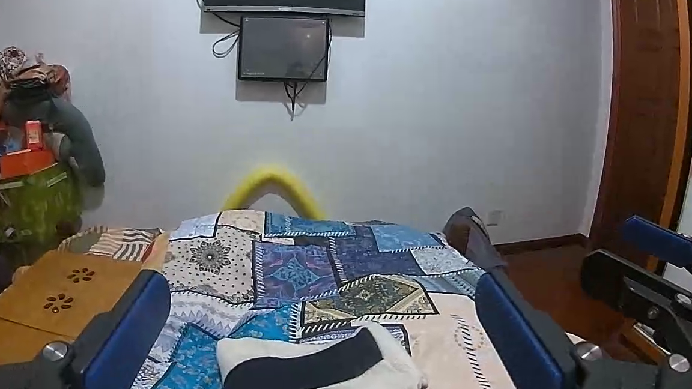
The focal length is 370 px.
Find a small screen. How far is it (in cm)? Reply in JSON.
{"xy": [283, 48], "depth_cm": 155.0}
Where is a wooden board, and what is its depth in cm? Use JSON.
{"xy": [51, 304], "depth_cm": 61.3}
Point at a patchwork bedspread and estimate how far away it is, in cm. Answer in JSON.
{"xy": [369, 262], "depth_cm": 90.1}
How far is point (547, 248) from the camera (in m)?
2.121
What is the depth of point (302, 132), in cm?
172.5
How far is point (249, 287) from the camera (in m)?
0.792
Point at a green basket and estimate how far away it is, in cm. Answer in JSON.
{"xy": [21, 208], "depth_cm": 113.3}
